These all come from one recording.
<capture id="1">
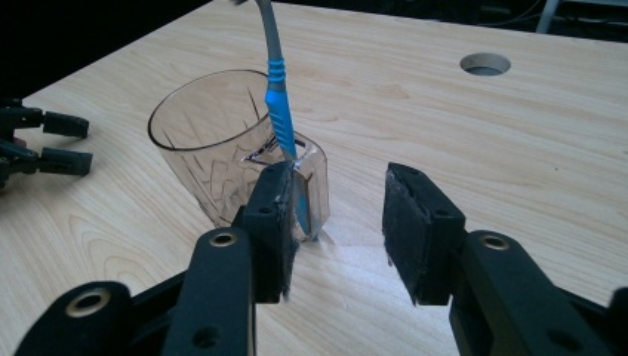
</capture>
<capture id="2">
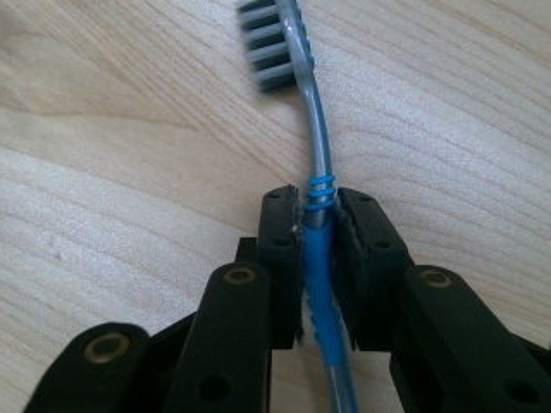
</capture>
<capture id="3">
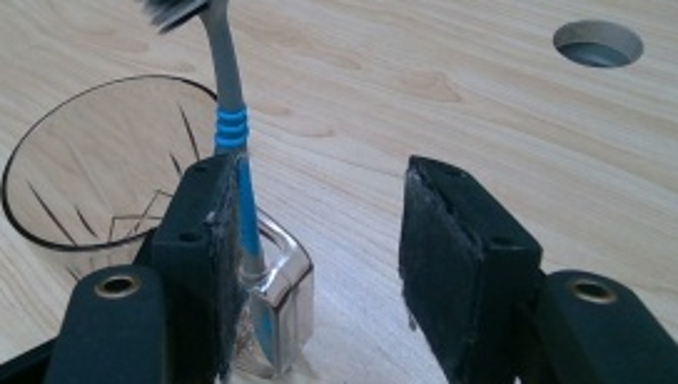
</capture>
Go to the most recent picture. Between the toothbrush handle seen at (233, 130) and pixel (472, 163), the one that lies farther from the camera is pixel (472, 163).
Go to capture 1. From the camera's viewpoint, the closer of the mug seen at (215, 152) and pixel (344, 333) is the mug seen at (215, 152).
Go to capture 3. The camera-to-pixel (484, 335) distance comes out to 79 mm.
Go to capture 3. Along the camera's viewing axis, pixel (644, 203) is 272 mm out.
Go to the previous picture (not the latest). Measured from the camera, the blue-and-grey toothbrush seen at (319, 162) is 93 mm away.
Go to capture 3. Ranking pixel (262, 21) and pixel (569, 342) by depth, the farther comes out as pixel (262, 21).
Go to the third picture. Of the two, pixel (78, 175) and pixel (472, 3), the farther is pixel (472, 3).
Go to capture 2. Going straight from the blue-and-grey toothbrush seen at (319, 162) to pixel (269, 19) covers 50 mm.
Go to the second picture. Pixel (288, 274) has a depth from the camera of 75 mm.
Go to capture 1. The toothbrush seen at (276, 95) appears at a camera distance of 151 mm.
